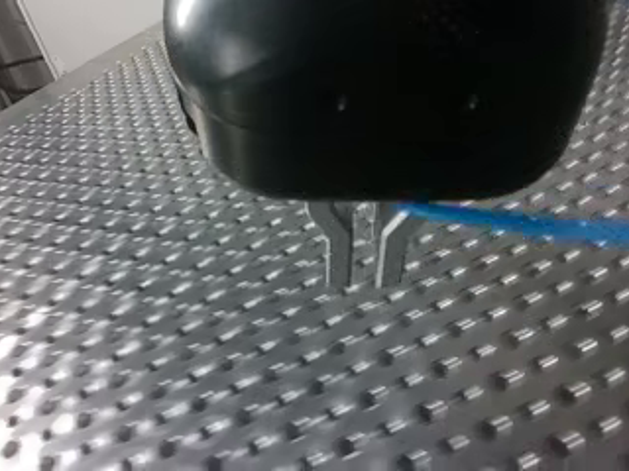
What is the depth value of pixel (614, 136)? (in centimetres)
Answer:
30.6 centimetres
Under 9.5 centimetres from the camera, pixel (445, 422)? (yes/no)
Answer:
no
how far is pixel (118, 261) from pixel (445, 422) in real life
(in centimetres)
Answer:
19.0 centimetres
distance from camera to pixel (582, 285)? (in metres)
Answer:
0.225 metres
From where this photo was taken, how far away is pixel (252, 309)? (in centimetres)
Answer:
25.4 centimetres
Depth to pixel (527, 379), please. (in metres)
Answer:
0.195 metres
